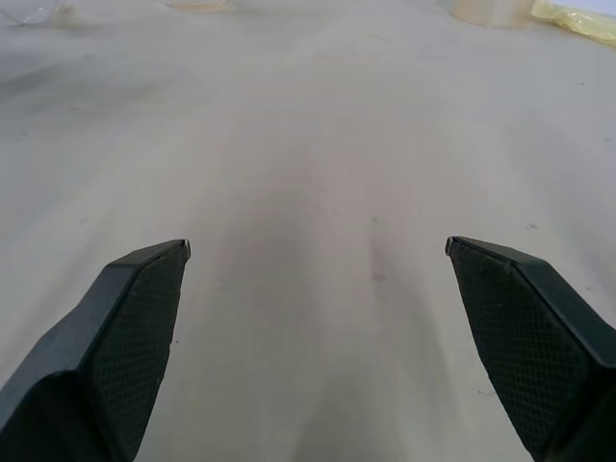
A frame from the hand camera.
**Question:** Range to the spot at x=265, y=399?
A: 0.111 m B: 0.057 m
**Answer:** A

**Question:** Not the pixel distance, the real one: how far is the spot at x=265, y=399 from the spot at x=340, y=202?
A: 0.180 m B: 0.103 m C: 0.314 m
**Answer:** B

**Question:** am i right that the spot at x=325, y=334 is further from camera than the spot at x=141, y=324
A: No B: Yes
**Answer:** B

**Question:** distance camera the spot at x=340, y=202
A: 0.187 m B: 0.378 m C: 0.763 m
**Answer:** A

